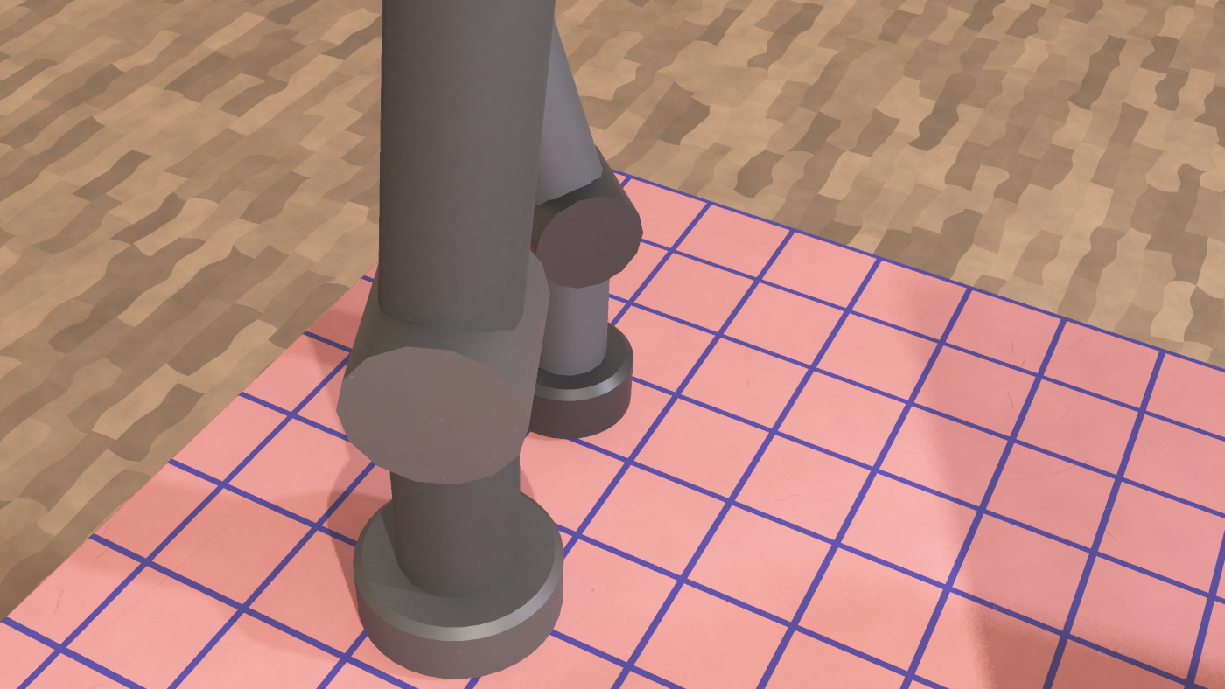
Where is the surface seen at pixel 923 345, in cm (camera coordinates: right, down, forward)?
(17.3, 0.1, 80.5)

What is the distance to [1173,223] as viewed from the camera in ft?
6.887

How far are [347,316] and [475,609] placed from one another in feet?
0.810

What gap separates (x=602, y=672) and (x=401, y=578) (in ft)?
0.320

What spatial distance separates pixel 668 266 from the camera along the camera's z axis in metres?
0.850

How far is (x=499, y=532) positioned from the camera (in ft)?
1.978

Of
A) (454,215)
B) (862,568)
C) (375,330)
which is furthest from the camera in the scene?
(862,568)

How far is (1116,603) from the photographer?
2.211ft

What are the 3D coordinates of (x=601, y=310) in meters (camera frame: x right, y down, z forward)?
(-0.005, -0.016, 0.708)

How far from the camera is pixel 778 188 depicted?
6.981 feet

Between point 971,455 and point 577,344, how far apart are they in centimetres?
21.2

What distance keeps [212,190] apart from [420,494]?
5.247 feet

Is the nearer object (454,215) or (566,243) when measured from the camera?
(454,215)

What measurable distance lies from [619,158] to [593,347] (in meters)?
1.477

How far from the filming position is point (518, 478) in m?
0.603

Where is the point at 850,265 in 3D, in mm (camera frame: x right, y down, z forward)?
(141, -47, 857)

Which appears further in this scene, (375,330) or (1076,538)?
(1076,538)

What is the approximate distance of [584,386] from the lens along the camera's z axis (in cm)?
72.0

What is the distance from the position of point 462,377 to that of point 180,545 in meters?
0.236

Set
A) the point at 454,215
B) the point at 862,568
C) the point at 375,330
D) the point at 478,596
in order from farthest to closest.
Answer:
the point at 862,568
the point at 478,596
the point at 375,330
the point at 454,215

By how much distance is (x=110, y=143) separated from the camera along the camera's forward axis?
7.051 feet

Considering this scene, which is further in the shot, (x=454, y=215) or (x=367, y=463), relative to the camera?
(x=367, y=463)

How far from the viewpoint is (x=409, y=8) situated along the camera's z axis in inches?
17.19
